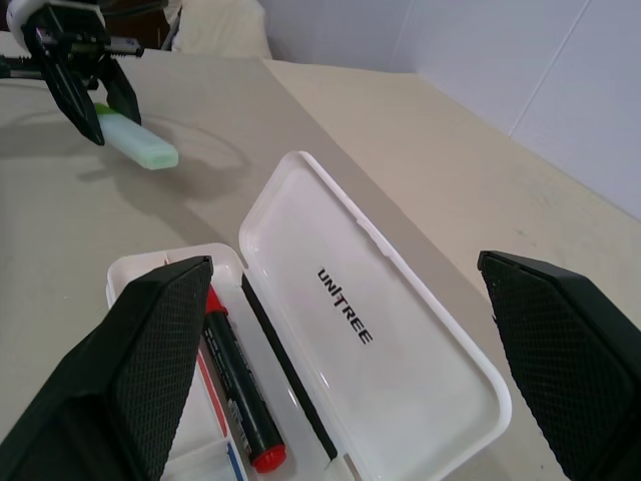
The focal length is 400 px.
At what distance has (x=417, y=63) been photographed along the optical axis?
0.87 metres

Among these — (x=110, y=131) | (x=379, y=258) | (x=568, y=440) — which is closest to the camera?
(x=568, y=440)

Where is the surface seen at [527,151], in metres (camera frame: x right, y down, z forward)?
(0.375, -0.157, 0.695)

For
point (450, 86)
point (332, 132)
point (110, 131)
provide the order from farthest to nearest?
point (450, 86), point (332, 132), point (110, 131)

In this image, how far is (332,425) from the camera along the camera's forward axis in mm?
217

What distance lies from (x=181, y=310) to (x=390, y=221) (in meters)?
0.34

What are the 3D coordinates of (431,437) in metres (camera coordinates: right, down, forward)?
(0.052, 0.088, 0.175)

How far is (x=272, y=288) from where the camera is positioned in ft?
0.88

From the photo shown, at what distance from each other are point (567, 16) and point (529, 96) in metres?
0.12

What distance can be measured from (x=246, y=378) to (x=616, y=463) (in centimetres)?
18.4

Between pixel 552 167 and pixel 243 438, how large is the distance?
67.4cm

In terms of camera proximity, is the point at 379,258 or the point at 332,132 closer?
the point at 379,258

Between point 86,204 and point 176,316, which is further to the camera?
point 86,204

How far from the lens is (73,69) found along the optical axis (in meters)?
0.29

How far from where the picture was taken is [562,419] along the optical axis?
0.228ft

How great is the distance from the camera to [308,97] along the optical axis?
2.046ft

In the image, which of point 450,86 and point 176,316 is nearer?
point 176,316

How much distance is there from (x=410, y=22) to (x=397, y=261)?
85.3 cm

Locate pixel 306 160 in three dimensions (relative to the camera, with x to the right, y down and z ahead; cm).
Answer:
(-0.5, -5.0, 24.7)

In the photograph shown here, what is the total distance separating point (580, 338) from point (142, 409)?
72 millimetres

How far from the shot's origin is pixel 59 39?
26.5 cm

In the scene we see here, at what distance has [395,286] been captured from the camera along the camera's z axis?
19.6 cm

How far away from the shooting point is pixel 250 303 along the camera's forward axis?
0.27m
